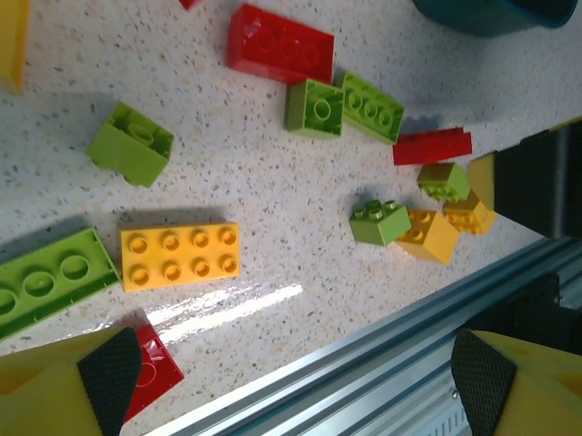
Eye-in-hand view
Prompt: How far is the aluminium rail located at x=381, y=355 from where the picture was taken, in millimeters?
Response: 320 mm

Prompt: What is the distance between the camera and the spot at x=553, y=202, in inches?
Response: 7.2 in

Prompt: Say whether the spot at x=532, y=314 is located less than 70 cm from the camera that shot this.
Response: yes

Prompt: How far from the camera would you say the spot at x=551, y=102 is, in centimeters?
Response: 43.7 cm

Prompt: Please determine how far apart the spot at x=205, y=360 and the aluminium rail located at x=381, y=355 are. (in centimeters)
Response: 17.0 cm

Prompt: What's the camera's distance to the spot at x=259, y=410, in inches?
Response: 10.1 in

